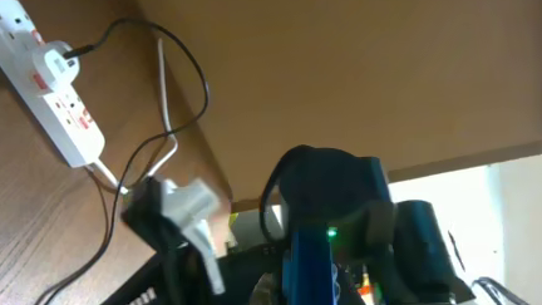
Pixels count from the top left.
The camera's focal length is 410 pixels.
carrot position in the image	Not in this picture
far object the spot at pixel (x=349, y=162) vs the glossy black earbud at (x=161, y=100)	No glossy black earbud in view
pixel of the white socket	(x=40, y=78)
